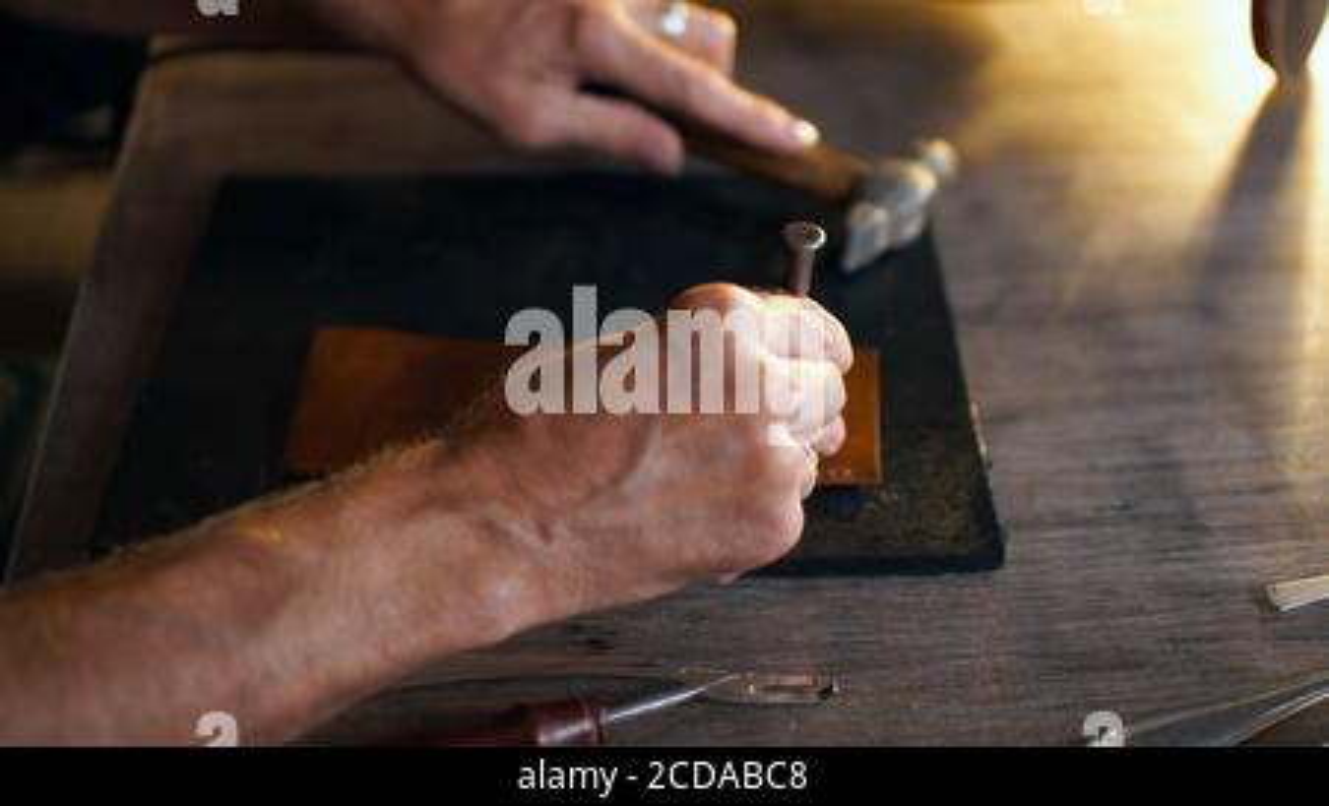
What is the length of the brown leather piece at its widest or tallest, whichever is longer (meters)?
0.210
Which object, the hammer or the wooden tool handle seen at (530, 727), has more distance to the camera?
hammer
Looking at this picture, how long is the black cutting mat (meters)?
0.311
